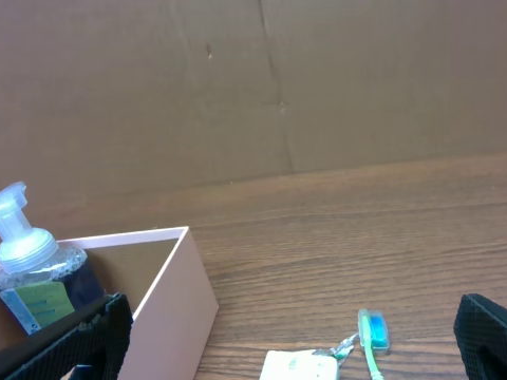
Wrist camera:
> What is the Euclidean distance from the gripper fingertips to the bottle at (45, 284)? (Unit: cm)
29.7
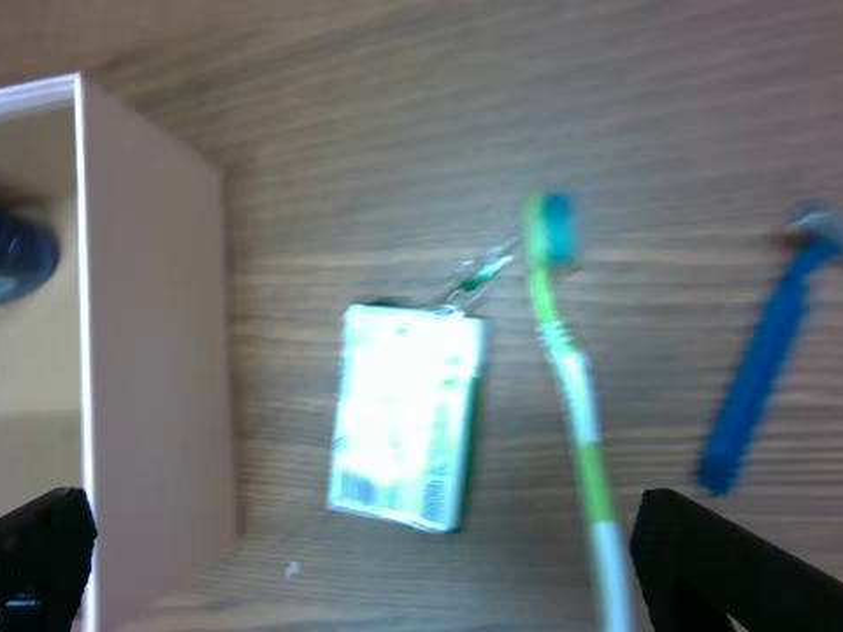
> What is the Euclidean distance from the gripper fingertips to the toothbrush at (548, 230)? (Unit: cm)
18.0
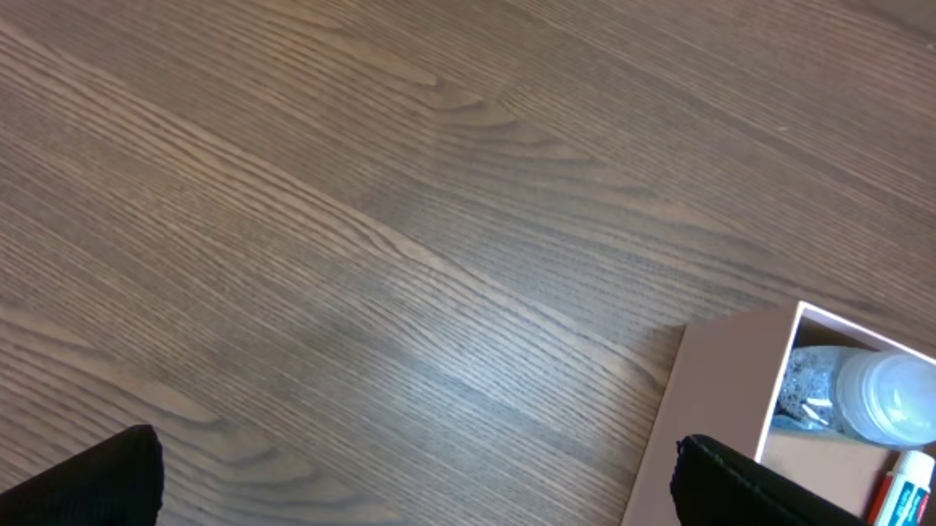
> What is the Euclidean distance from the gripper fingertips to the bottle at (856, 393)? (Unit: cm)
25.1
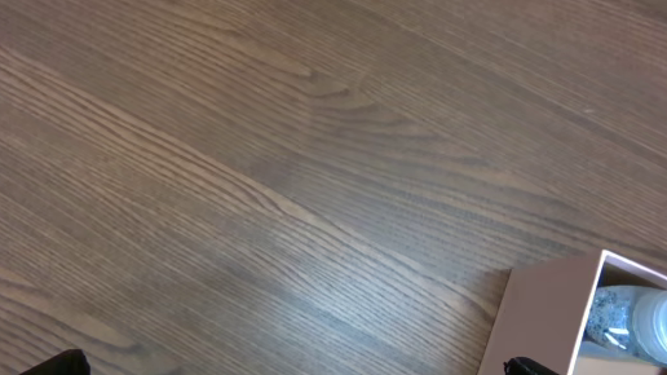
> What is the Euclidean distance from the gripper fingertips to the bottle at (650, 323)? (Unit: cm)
25.1
